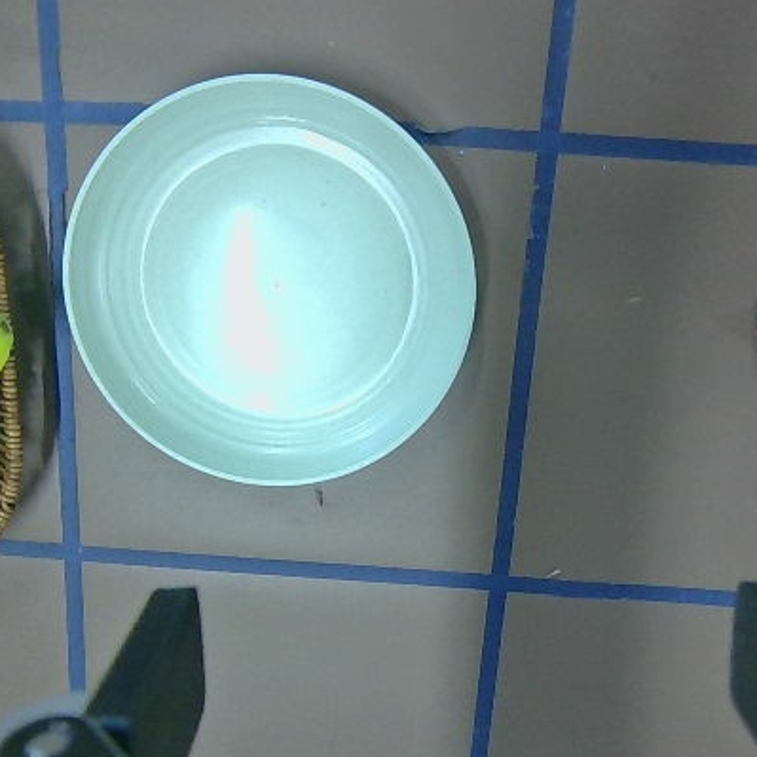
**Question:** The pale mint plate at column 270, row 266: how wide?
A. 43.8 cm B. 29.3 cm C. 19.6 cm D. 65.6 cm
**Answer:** C.

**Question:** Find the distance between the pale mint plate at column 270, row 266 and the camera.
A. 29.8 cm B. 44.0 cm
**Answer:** B.

